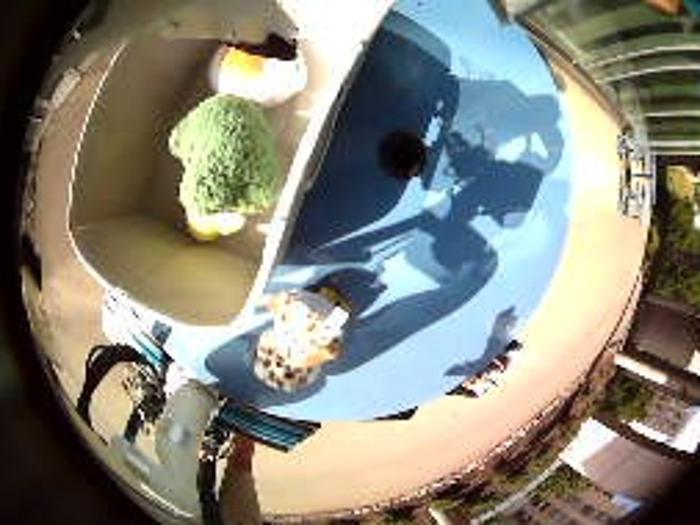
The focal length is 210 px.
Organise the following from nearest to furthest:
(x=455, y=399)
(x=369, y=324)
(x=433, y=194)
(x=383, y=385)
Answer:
1. (x=433, y=194)
2. (x=369, y=324)
3. (x=383, y=385)
4. (x=455, y=399)

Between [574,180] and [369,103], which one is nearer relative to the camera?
[369,103]

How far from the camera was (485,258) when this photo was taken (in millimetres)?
337

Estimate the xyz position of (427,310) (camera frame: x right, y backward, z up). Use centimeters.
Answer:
(13.1, -35.1, -8.8)

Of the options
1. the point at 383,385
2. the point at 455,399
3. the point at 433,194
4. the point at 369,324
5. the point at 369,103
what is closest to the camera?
the point at 369,103

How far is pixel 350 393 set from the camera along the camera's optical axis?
388mm

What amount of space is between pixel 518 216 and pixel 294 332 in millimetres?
436

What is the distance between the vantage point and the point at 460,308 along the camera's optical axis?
36.3 centimetres

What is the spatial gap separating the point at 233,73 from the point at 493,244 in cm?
47.5

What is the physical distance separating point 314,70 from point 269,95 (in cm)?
6.5

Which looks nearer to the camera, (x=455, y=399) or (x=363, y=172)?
(x=363, y=172)

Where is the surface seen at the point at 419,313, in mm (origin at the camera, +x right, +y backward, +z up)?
(115, -349, -91)

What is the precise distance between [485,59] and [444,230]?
34.8cm

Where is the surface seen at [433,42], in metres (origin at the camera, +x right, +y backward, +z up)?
(0.118, -0.197, 0.352)

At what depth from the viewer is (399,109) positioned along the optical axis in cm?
23.7

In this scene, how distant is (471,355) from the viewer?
415mm

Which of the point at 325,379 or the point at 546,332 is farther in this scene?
the point at 546,332

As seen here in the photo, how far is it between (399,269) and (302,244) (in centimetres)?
14.7

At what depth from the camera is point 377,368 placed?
37.6 centimetres

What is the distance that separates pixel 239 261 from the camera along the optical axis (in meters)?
0.245

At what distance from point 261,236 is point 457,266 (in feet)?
1.010

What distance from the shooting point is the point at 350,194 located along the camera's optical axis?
271 mm

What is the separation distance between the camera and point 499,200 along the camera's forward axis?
30.4 cm
